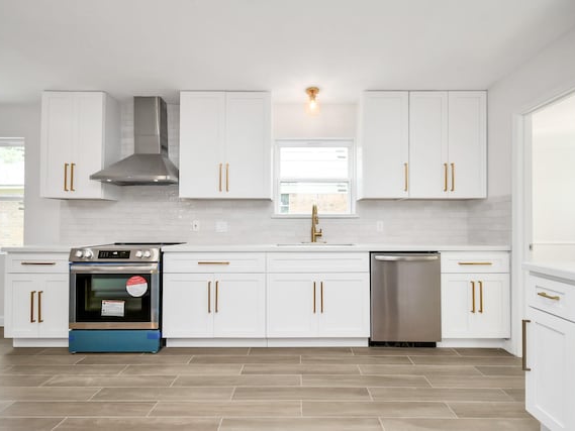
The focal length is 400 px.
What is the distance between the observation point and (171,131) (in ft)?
14.1

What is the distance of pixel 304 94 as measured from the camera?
395cm

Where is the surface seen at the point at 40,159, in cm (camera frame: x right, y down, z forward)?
(-239, -54, 394)

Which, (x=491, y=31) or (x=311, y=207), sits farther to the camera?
(x=311, y=207)

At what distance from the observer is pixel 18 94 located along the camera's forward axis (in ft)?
13.2

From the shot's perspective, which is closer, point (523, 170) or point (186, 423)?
point (186, 423)

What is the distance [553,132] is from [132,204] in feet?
13.1

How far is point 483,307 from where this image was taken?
11.1ft

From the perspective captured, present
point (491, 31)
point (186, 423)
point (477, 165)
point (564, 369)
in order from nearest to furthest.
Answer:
1. point (564, 369)
2. point (186, 423)
3. point (491, 31)
4. point (477, 165)

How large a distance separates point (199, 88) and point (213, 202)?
3.76 ft

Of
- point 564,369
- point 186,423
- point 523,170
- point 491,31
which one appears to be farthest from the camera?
point 523,170

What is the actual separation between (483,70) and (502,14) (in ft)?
2.99

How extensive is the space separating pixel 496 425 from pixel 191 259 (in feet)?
8.18

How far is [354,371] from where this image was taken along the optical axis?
288cm

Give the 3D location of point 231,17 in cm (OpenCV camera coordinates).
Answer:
(-35, -126, 255)

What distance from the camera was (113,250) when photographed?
3.41 meters

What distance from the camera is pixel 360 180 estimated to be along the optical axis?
13.0ft

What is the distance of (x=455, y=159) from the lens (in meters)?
3.80

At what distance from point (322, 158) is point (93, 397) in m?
2.97

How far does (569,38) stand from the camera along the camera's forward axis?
264 cm

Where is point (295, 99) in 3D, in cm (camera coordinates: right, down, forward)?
(8, -119, 411)

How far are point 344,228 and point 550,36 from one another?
7.73 feet

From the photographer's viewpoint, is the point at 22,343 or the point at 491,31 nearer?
the point at 491,31
